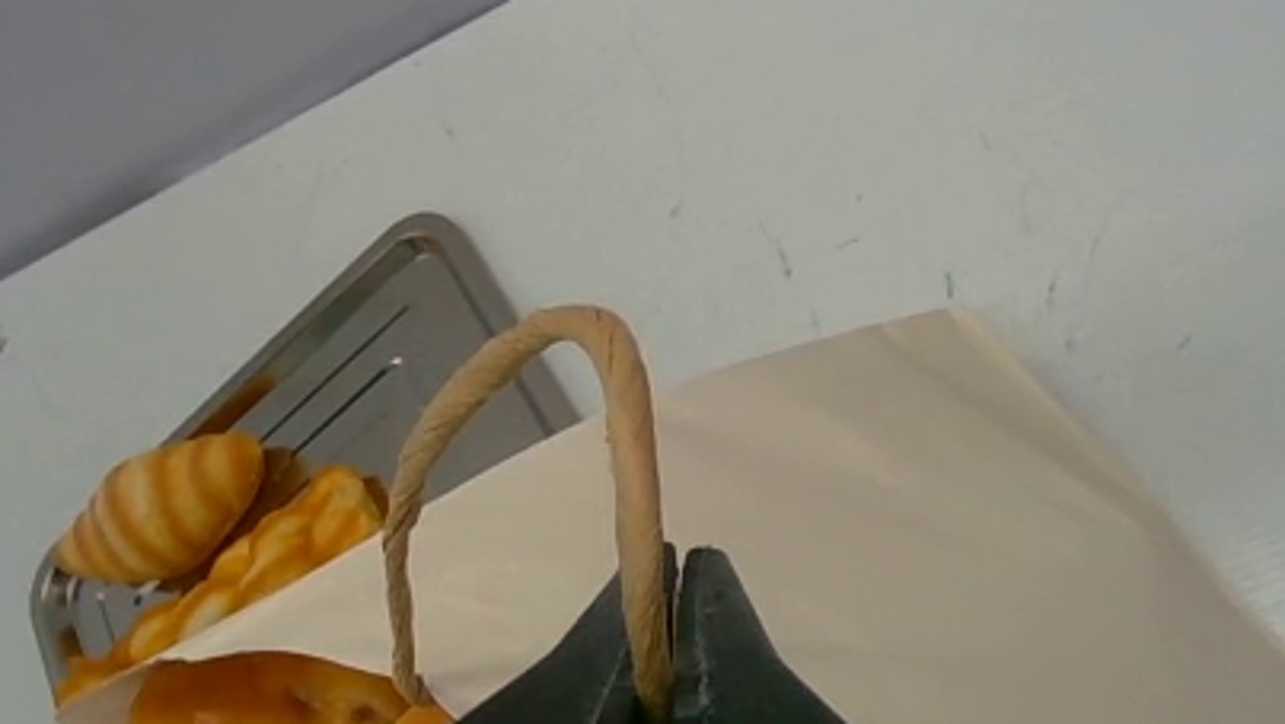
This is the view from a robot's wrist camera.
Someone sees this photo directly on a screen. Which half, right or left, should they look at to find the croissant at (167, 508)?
left

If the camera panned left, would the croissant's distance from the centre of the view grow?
no

